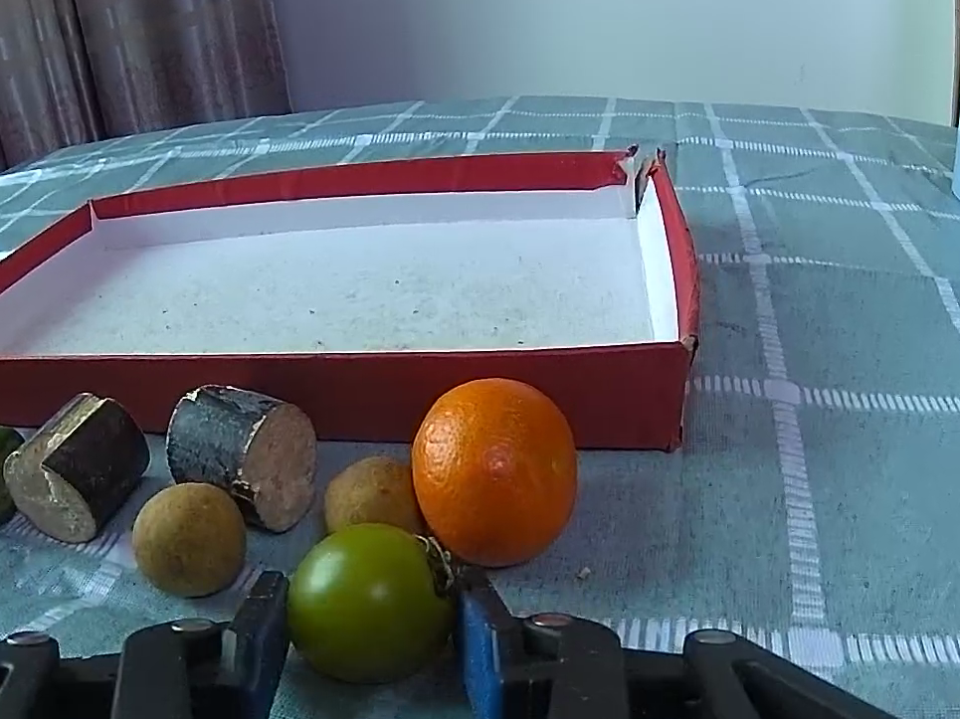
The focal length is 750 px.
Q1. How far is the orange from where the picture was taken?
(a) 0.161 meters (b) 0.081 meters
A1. a

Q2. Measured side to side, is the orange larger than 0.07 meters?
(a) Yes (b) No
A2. b

